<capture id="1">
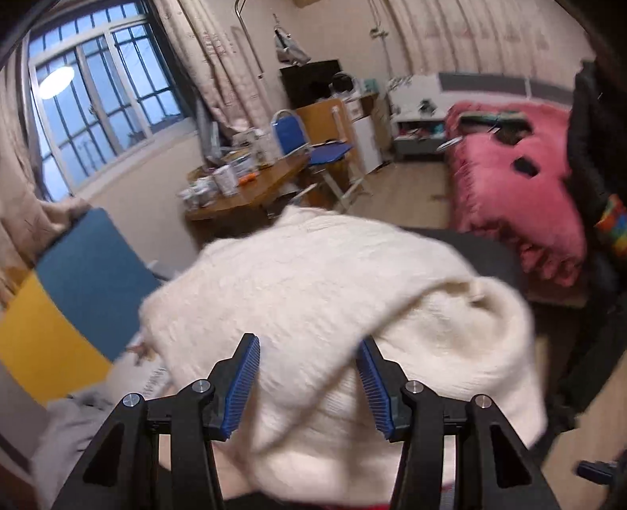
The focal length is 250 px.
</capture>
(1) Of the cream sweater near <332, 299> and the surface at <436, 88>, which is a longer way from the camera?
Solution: the surface at <436, 88>
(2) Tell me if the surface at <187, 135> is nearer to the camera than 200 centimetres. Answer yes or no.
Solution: yes
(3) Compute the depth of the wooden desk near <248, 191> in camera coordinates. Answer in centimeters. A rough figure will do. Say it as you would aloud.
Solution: one hundred two centimetres
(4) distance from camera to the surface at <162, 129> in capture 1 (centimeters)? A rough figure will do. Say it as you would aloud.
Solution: one hundred seven centimetres
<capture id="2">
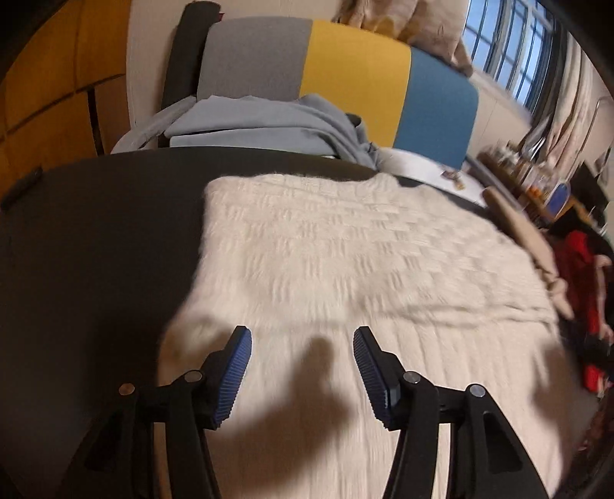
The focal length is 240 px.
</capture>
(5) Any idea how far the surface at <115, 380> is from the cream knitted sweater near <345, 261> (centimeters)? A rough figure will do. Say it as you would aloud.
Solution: nineteen centimetres
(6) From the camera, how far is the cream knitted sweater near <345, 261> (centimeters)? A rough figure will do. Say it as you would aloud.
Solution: sixteen centimetres
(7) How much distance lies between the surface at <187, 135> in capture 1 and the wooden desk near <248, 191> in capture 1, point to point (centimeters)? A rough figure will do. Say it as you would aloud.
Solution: sixty-one centimetres
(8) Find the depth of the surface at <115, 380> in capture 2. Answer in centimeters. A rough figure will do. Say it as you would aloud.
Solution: eleven centimetres
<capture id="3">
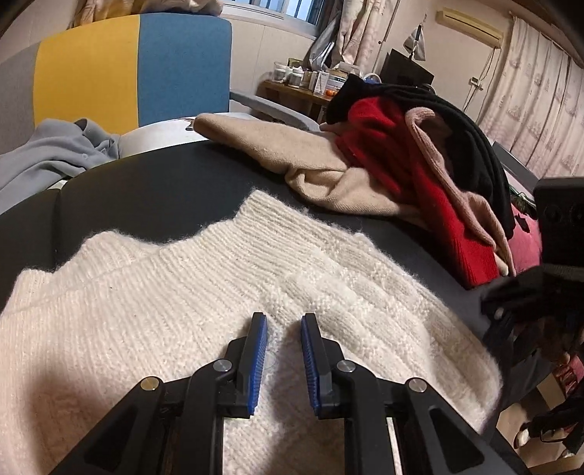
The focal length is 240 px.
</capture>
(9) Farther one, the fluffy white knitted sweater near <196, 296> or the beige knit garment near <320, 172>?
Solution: the beige knit garment
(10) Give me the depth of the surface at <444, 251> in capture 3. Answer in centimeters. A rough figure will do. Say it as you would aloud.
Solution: twenty-seven centimetres
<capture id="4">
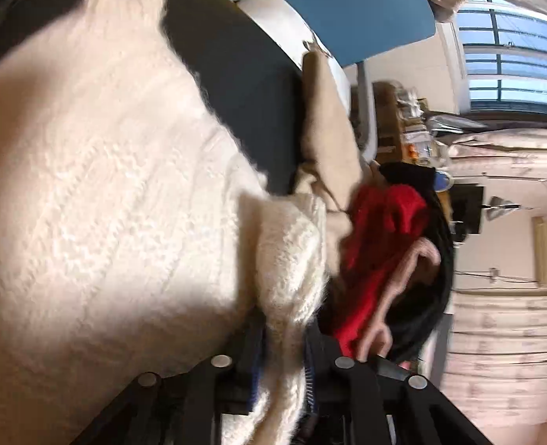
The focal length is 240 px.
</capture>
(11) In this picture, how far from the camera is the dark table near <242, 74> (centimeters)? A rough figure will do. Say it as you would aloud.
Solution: twenty-two centimetres
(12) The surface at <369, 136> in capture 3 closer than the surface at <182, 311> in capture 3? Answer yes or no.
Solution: no
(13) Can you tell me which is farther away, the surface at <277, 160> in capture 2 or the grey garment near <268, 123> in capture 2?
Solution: the grey garment near <268, 123> in capture 2
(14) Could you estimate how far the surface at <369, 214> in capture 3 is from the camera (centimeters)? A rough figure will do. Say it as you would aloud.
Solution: twenty-nine centimetres
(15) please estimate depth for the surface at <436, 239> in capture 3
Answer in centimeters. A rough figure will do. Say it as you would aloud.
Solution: thirty centimetres
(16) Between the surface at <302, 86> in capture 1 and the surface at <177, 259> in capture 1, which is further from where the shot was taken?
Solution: the surface at <302, 86> in capture 1
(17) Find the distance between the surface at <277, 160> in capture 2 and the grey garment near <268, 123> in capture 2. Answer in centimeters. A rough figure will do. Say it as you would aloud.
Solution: thirty centimetres
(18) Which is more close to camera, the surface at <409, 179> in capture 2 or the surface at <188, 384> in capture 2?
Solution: the surface at <188, 384> in capture 2
